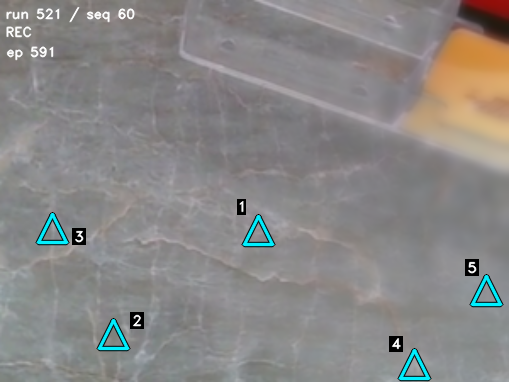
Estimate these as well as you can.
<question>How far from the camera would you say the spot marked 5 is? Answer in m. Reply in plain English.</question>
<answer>The distance from the camera to the spot marked 5 comes out to 0.279 m.</answer>
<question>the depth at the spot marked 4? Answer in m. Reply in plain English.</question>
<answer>The depth of the spot marked 4 is 0.269 m.</answer>
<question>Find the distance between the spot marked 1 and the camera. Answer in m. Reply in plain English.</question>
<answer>The image puts the spot marked 1 at a depth of 0.273 m.</answer>
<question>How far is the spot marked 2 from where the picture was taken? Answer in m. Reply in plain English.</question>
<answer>From the lens, the spot marked 2 is about 0.259 m away.</answer>
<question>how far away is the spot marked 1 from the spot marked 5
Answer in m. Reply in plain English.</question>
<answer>A string stretched from the spot marked 5 to the spot marked 1 would measure 0.099 m.</answer>
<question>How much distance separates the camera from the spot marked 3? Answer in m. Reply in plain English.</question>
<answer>The depth of the spot marked 3 is 0.263 m.</answer>
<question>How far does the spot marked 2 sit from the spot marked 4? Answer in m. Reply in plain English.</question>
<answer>The segment joining the spot marked 4 and the spot marked 2 has a length of 0.119 m.</answer>
